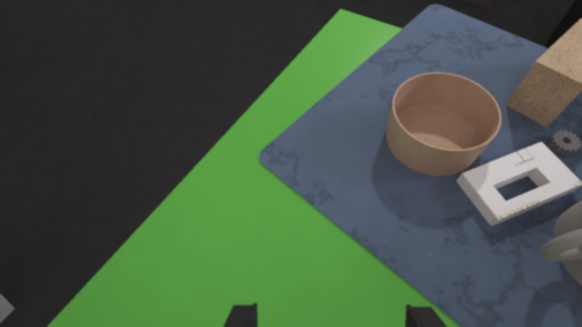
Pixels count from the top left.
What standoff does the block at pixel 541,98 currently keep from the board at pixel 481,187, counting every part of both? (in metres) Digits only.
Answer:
0.036
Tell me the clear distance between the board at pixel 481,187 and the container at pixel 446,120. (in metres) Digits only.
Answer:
0.006
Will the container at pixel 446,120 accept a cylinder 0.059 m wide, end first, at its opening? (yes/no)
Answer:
Yes.
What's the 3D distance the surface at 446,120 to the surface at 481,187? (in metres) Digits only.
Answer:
0.087
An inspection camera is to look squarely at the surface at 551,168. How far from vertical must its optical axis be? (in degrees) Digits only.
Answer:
0
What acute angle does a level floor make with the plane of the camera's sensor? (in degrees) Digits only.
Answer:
33
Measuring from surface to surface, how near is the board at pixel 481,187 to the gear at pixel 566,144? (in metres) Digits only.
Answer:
0.012
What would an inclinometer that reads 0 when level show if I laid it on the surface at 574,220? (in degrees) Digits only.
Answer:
90
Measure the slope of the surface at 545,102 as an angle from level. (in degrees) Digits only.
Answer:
90
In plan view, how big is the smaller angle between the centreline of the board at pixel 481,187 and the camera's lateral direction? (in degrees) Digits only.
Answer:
21
